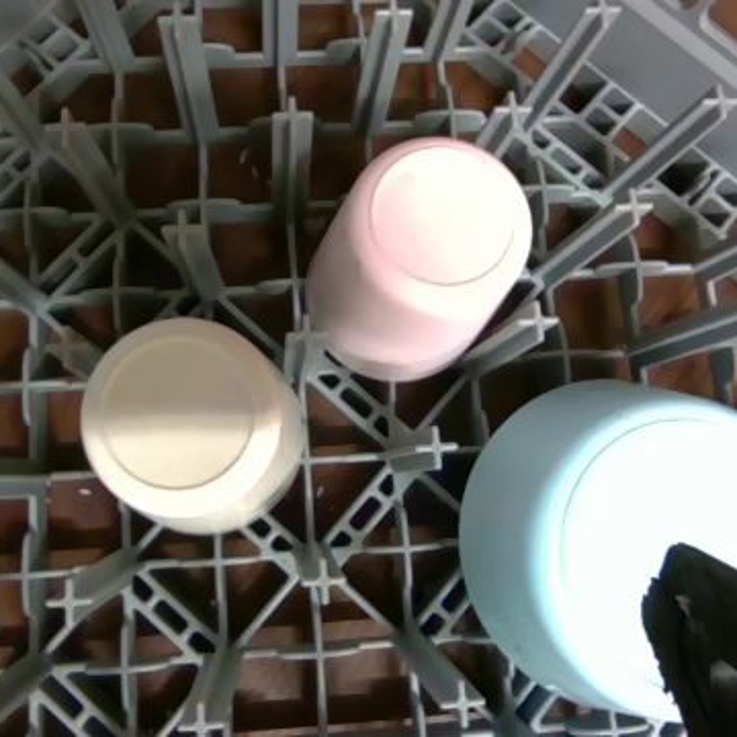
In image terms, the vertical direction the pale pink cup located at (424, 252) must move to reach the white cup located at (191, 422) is down.
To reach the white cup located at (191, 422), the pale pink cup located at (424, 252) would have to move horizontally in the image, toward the left.
